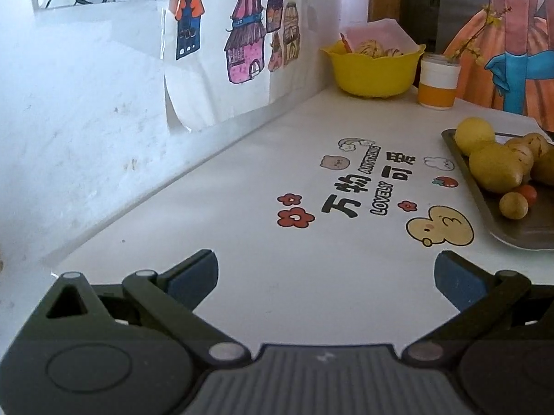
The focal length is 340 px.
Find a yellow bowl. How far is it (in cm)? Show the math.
Location: (363, 75)
Edge pixels: (333, 68), (415, 72)
Size in the image = sqrt((415 - 333)**2 + (72 - 68)**2) = 82 px
Actual size ~ 16.4 cm
Distance from the camera = focal length * actual size / size in the image = 340 * 16.4 / 82 = 68.0 cm
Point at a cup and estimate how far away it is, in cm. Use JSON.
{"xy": [438, 75], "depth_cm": 61.5}
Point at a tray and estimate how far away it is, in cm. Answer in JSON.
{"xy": [540, 230], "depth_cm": 27.5}
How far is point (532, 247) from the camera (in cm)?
23.7
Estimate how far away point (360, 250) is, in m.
0.246
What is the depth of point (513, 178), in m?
0.312
